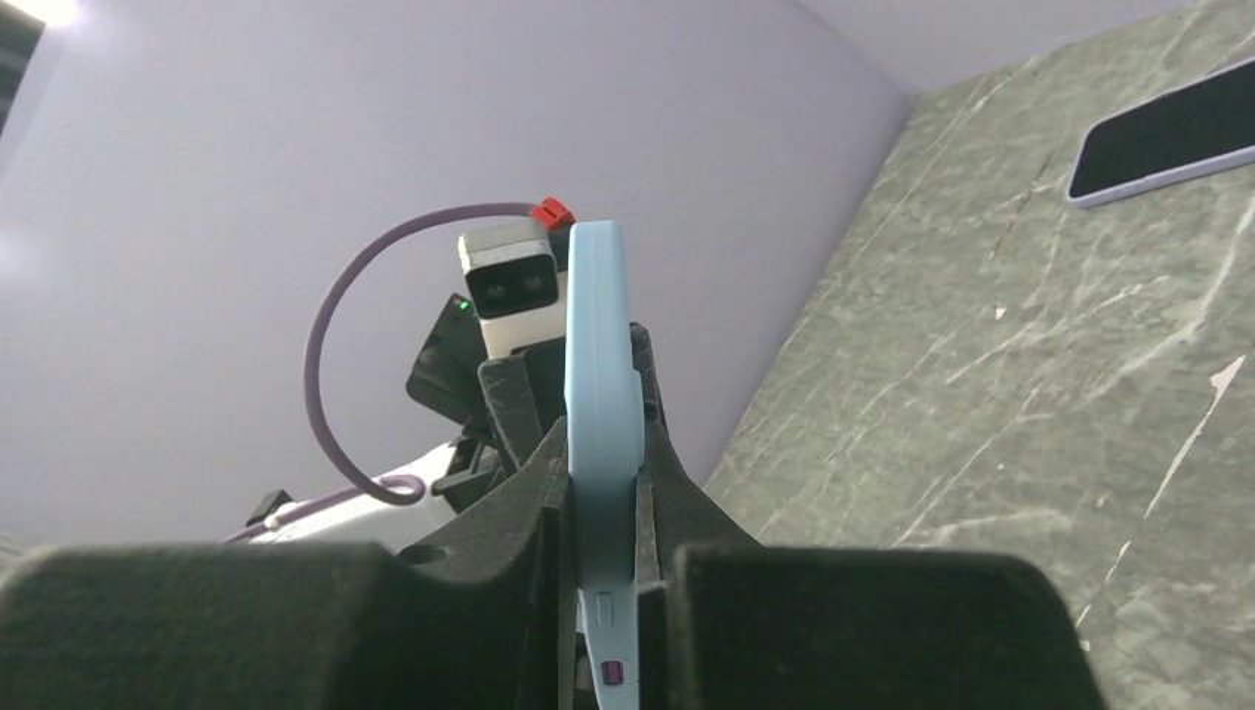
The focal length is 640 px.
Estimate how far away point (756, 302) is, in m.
0.851
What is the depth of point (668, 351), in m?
0.838
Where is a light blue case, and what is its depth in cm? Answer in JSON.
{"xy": [603, 380], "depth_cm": 11.2}
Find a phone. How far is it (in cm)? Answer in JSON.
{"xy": [1178, 139], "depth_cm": 42.2}
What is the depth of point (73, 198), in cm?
70.2
